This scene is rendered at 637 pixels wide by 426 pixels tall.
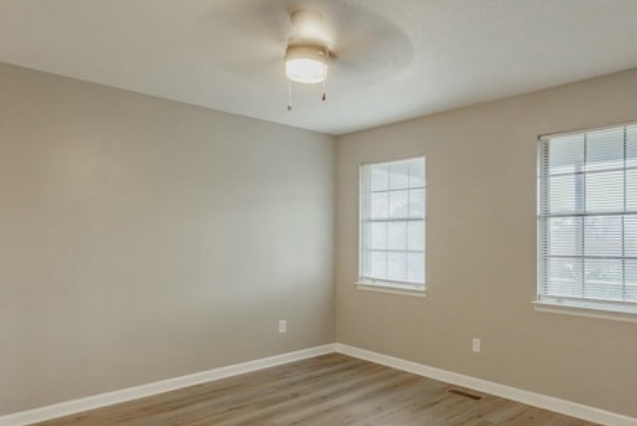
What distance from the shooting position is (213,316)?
4.37 m

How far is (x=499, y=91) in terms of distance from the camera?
364cm

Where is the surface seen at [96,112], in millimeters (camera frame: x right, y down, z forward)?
(-1720, -780, 3827)

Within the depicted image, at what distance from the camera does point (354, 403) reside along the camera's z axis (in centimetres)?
362

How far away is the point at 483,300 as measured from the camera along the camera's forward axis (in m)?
3.87

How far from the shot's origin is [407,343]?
450 centimetres

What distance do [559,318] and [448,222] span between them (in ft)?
4.24

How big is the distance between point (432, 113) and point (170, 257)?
275cm

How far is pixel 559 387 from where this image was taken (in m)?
3.31

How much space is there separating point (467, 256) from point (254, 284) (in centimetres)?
211

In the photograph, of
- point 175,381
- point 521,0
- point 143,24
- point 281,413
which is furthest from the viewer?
point 175,381

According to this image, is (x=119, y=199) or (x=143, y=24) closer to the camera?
(x=143, y=24)

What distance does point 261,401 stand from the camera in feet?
12.1

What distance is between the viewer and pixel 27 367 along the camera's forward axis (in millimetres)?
3434

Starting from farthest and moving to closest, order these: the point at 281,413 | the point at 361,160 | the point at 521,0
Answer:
the point at 361,160 > the point at 281,413 > the point at 521,0

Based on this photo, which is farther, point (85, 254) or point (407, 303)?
point (407, 303)

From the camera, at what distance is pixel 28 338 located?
346cm

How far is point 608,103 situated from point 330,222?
3.08 meters

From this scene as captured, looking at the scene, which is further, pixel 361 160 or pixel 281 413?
pixel 361 160

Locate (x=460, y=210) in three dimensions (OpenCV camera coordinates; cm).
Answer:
(131, -2, 409)

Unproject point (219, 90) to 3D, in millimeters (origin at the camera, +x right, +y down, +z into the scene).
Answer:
(-792, -998, 3903)

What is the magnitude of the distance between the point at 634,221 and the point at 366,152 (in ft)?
9.05

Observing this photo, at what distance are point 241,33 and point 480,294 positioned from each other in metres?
2.81
